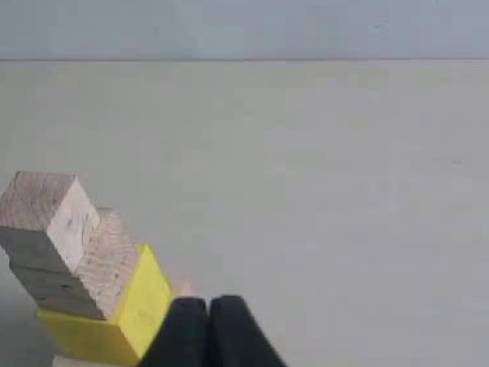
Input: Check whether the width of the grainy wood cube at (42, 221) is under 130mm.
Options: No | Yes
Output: Yes
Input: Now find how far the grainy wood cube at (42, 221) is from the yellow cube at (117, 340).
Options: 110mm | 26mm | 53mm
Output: 110mm
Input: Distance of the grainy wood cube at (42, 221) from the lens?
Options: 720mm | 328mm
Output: 328mm
